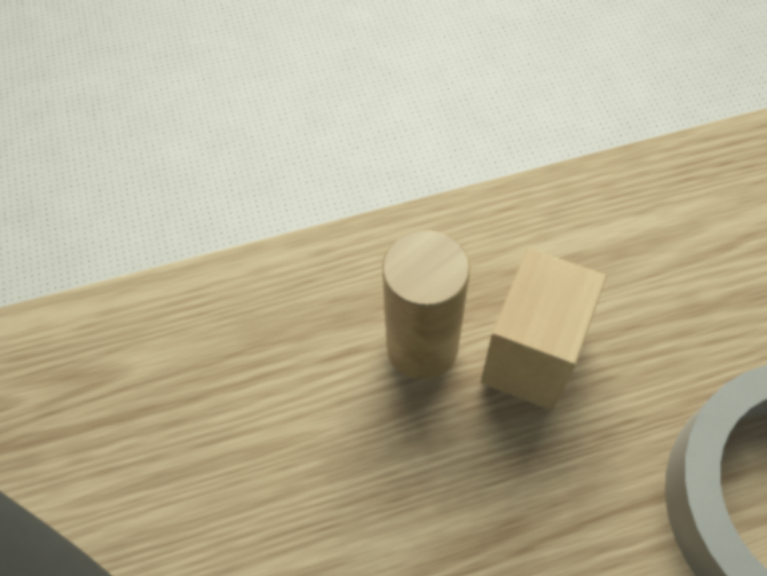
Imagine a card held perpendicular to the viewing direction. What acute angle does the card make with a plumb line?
Approx. 61°.

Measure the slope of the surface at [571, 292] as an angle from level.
Approx. 0°.

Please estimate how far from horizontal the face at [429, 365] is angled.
Approx. 90°.

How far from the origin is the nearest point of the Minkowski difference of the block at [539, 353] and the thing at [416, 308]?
Approx. 1.3 cm.

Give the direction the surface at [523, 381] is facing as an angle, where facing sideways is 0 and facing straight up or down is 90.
Approx. 0°.

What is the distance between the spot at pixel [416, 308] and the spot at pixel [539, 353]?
Approx. 4.8 cm.

